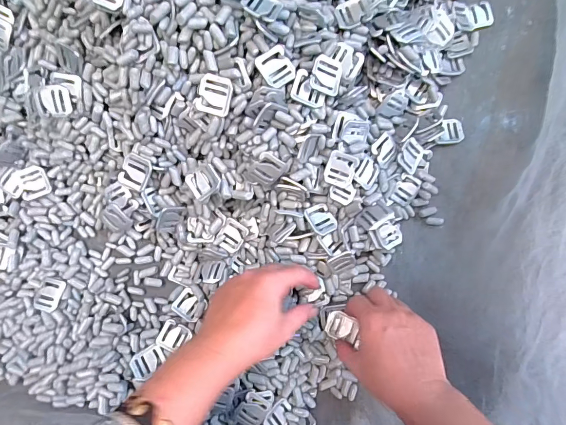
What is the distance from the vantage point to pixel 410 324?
0.332 meters

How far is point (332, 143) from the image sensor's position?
0.368 meters

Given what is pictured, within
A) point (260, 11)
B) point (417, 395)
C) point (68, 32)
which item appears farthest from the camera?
point (68, 32)

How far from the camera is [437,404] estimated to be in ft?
0.948

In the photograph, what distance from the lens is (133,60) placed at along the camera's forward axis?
1.105 feet

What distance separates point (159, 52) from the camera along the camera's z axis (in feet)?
1.095

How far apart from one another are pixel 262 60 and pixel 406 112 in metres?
0.177

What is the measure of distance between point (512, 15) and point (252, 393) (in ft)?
1.706

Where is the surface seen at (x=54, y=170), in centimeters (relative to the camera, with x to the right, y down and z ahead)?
(-25.3, -4.6, 40.4)

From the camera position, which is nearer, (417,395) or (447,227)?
(417,395)

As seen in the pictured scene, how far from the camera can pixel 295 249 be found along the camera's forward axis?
41.0cm

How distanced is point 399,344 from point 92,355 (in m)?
0.312

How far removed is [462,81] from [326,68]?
0.186m

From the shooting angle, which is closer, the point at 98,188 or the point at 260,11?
the point at 260,11

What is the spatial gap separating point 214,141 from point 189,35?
9.7 cm

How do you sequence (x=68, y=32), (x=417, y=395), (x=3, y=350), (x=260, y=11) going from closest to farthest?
(x=417, y=395)
(x=260, y=11)
(x=68, y=32)
(x=3, y=350)

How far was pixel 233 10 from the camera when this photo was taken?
33.2cm

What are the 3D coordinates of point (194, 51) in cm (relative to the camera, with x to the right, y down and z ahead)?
(-8.2, -14.9, 33.8)

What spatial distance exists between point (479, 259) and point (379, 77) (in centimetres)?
21.1

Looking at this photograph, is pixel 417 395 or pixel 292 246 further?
pixel 292 246

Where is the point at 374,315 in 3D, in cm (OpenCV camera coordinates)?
(8.4, 9.4, 33.4)

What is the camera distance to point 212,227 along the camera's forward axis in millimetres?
410

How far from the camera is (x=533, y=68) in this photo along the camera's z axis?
1.386 feet
